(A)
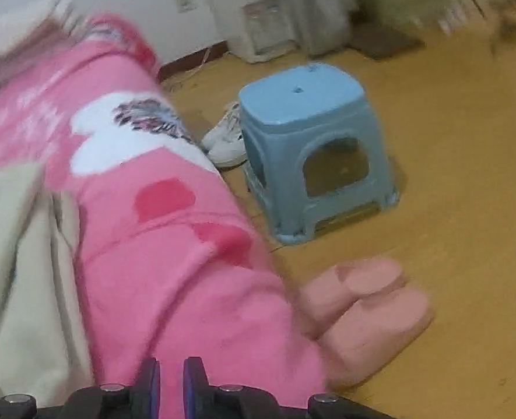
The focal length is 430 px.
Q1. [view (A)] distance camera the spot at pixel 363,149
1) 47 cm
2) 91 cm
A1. 2)

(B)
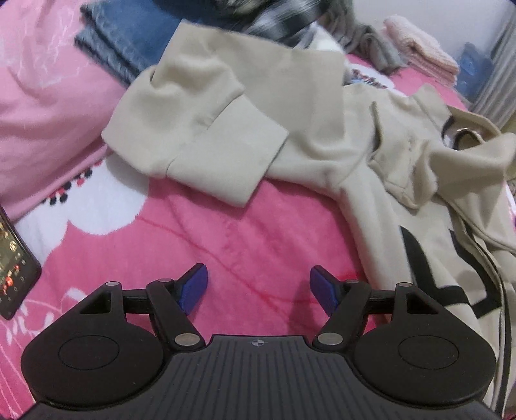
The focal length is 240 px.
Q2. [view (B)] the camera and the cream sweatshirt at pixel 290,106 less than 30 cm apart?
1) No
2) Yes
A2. 2)

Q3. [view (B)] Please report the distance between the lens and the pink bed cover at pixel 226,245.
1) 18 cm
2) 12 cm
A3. 1)

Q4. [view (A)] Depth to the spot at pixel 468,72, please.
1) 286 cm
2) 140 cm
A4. 2)

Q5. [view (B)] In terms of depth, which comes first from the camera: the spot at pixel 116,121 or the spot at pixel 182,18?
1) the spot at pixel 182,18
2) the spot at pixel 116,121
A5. 2)

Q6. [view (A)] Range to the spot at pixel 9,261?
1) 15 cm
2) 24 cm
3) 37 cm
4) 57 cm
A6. 2)

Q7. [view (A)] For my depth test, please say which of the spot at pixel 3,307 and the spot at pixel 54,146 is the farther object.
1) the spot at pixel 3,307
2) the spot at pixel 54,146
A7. 2)

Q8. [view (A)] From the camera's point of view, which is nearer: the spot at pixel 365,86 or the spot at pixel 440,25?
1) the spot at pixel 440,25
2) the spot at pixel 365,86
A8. 2)

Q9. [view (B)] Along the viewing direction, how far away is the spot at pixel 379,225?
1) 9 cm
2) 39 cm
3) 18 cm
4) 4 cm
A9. 3)

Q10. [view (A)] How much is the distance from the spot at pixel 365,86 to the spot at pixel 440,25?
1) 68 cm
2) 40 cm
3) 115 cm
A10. 1)

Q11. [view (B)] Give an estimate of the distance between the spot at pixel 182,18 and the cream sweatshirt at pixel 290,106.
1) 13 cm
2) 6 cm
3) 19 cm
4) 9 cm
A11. 3)

